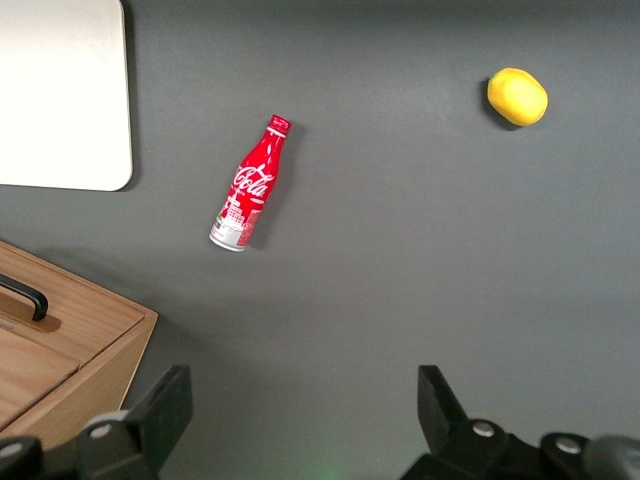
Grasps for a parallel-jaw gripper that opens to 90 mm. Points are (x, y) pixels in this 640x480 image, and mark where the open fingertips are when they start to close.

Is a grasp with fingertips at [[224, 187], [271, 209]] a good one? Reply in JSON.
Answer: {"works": true}

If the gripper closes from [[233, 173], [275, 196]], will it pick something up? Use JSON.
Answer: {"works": true}

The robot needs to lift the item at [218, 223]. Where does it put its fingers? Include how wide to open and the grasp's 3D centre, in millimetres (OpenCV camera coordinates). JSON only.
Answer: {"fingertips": [[231, 172], [278, 195]], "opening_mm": 69, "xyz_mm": [-93, -76, 516]}

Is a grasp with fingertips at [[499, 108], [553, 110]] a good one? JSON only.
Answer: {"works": false, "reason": "finger_hits_object"}

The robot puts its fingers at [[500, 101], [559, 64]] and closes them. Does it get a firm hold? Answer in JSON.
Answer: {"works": false, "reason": "finger_hits_object"}

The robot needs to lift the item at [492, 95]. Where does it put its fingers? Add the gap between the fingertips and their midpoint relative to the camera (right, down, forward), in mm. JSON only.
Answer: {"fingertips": [[491, 125], [535, 72]], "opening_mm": 83, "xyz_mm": [245, -184, 497]}

